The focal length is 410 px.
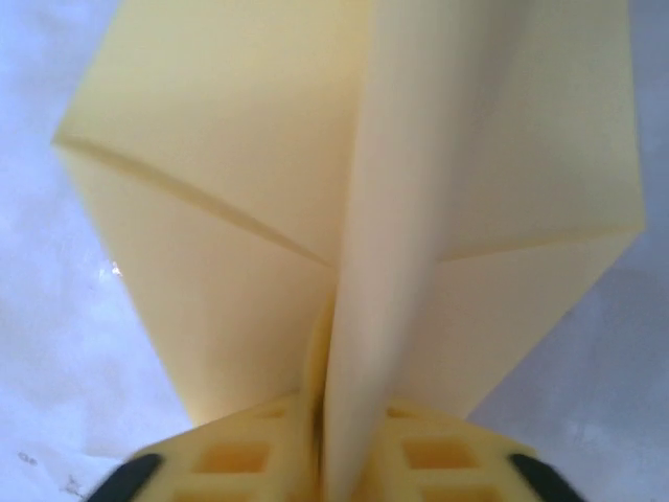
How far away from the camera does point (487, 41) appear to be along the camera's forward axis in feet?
0.235

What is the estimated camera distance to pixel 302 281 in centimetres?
8.6

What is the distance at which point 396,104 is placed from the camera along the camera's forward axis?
7.6 centimetres

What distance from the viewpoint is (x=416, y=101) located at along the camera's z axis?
76 mm

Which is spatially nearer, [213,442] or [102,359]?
[213,442]

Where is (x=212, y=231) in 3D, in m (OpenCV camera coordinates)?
(-0.026, -0.005, 0.086)

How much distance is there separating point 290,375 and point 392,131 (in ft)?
0.184

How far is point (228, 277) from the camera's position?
3.46 inches

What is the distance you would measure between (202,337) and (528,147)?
0.078m

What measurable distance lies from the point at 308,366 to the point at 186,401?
32 mm

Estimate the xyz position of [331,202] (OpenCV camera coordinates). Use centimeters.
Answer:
(-0.1, -1.1, 8.2)

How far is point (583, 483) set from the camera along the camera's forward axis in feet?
0.298

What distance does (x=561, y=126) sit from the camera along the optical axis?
0.073 metres

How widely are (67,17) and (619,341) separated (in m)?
0.125

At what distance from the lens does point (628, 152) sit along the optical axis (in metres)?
0.073

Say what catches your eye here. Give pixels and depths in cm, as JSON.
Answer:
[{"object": "paper plane", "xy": [241, 209], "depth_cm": 8.4}]
